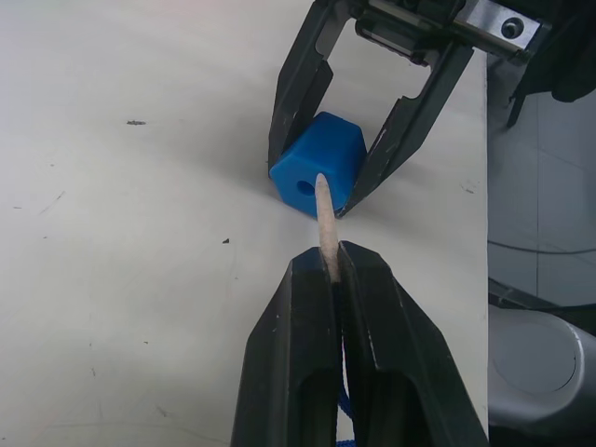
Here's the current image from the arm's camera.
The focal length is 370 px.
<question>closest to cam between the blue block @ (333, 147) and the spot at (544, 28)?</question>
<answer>The spot at (544, 28)</answer>
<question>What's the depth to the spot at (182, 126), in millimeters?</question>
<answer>Around 187 mm</answer>
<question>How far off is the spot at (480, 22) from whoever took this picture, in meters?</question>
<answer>Around 0.115 m</answer>
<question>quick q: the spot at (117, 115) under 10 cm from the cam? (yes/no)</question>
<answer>No</answer>
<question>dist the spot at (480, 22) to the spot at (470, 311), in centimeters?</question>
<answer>Around 10.5 cm</answer>
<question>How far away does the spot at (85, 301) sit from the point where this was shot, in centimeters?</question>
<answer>Around 13.3 cm</answer>
